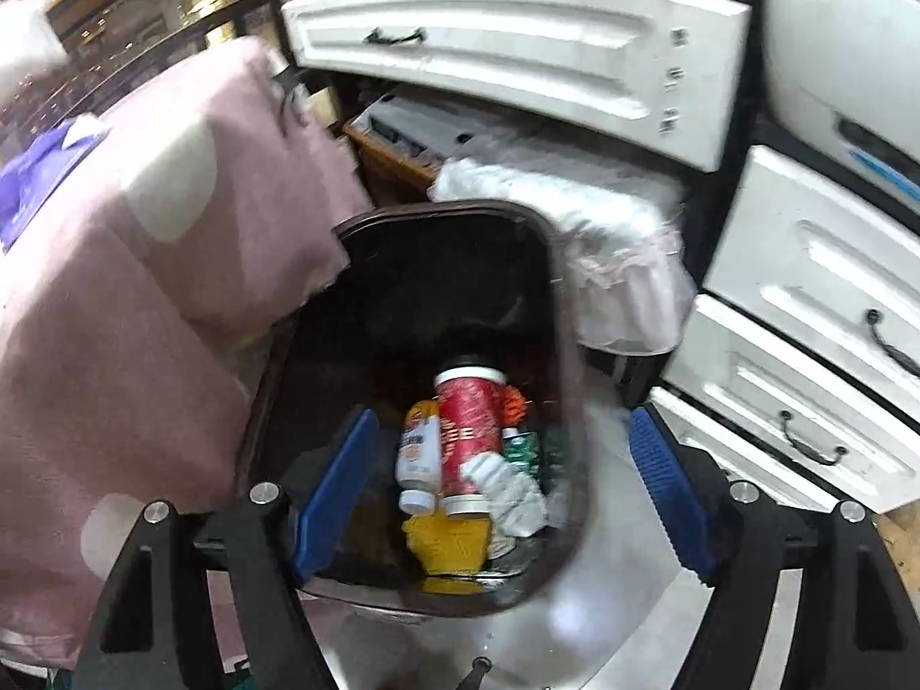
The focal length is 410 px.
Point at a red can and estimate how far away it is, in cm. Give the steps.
Pixel: (472, 390)
Endpoints: (441, 441), (501, 441)
Size in pixels = 501 − 441 = 60 px
True size ≈ 6.5 cm
Distance from the camera = focal length × true size / size in pixels = 410 × 6.5 / 60 = 44.4 cm
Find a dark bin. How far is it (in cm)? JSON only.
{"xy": [442, 281], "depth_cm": 40.0}
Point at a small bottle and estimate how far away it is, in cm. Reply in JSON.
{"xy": [420, 441], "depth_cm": 45.4}
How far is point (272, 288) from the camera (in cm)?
23.8
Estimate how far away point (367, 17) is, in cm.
44.0
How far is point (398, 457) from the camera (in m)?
0.455
